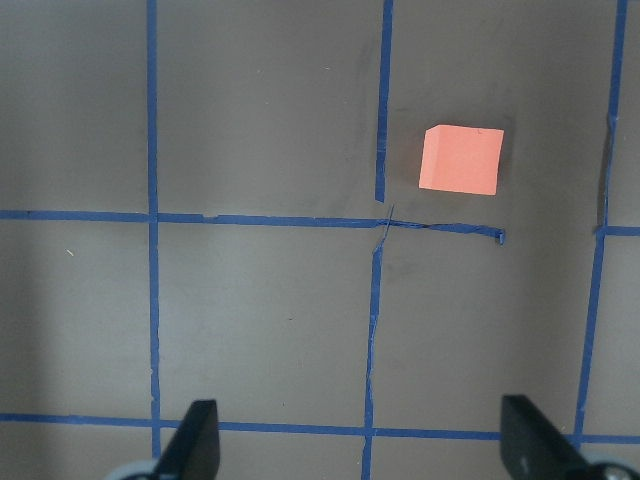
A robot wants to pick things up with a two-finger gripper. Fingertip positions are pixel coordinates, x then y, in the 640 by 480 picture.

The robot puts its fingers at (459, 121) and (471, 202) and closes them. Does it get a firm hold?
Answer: Yes

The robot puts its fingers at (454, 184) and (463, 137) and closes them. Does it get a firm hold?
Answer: No

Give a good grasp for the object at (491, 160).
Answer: [[452, 204], [465, 116]]

